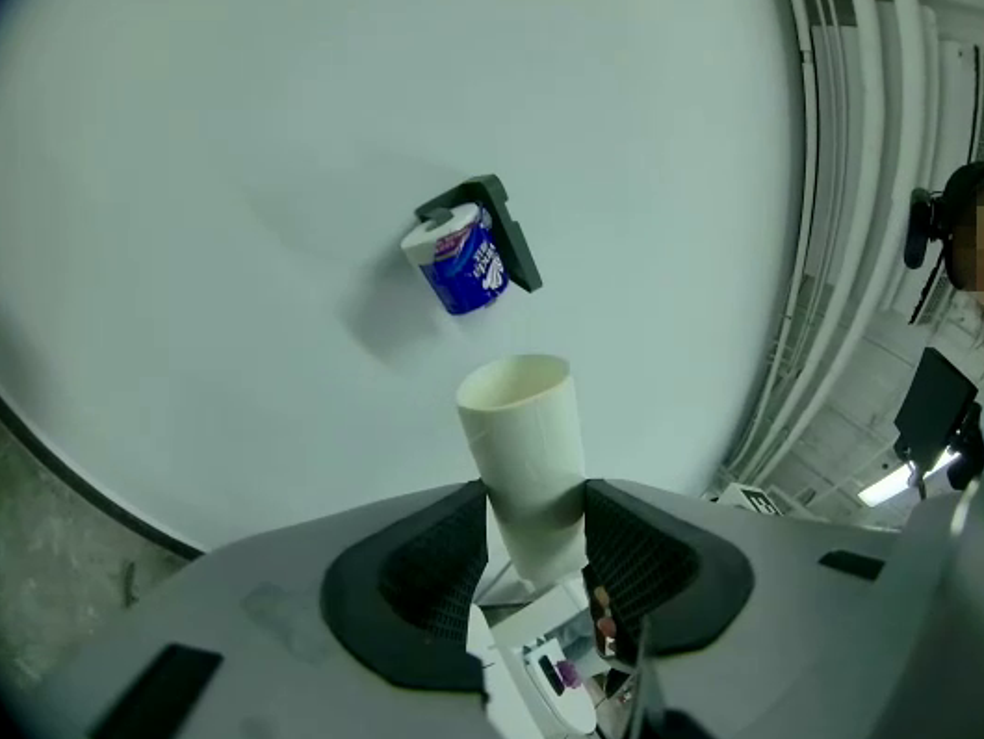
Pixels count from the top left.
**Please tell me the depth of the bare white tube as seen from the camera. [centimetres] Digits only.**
8.2

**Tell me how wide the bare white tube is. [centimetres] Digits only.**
3.6

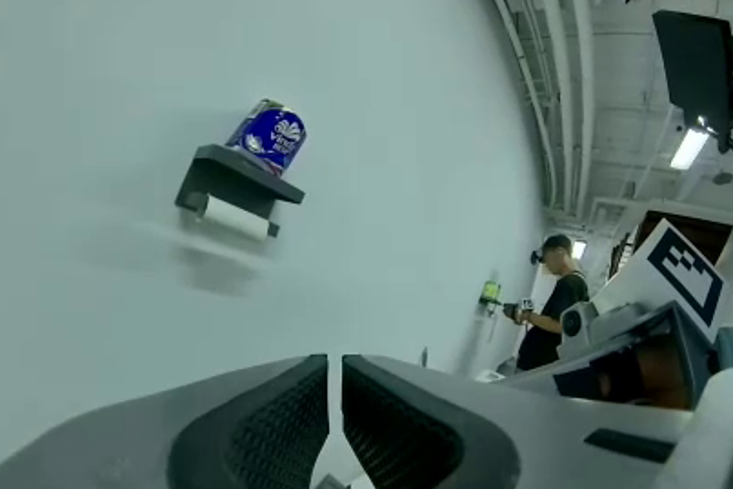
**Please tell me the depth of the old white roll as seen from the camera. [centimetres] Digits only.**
37.2

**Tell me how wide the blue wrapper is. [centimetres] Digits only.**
9.0

